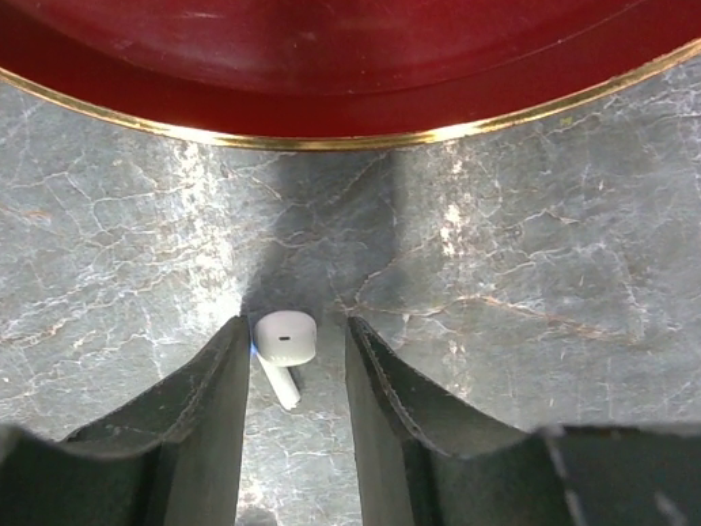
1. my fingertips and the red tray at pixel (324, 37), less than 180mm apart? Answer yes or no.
Yes
